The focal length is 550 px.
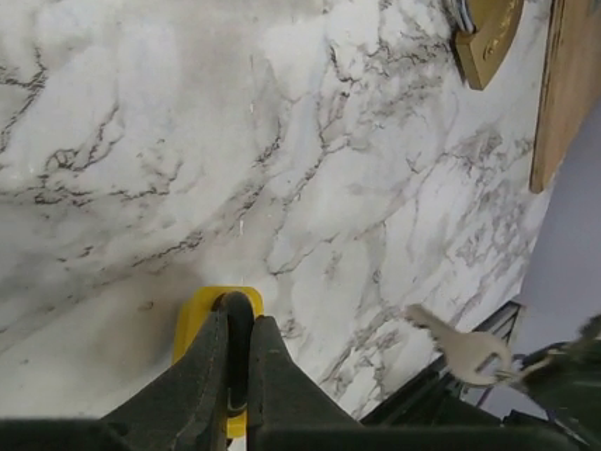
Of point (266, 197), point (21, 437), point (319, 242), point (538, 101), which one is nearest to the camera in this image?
point (21, 437)

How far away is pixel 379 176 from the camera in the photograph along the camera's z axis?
1.000ft

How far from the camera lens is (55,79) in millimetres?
137

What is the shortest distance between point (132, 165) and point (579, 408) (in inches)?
5.68

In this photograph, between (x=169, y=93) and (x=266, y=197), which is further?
(x=266, y=197)

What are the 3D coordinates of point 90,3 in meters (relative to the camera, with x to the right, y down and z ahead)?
(-0.053, -0.056, 0.139)

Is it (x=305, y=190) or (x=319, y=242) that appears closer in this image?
(x=305, y=190)

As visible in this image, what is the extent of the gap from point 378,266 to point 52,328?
22.1cm

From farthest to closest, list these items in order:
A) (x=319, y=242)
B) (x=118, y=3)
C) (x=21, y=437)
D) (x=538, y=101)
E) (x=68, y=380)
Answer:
(x=538, y=101), (x=319, y=242), (x=68, y=380), (x=118, y=3), (x=21, y=437)

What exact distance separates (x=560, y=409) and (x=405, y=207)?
204 mm

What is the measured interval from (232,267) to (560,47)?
1.311 ft

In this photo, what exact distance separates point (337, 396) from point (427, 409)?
0.209 metres

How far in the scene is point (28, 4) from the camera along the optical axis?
0.126 metres

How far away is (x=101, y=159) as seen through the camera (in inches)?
6.09

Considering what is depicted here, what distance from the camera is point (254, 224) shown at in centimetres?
22.4

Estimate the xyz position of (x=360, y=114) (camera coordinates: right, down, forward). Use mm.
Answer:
(28, -52, 267)

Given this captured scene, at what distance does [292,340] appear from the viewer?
28.2cm

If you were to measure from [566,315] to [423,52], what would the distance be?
1.963 feet

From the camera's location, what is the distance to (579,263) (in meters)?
0.752

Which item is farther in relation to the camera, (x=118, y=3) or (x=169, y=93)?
(x=169, y=93)

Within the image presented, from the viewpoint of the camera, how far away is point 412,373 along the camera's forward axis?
0.478m

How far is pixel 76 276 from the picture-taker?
159 millimetres

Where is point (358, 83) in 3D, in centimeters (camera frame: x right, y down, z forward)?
(2.6, -6.4, 25.7)
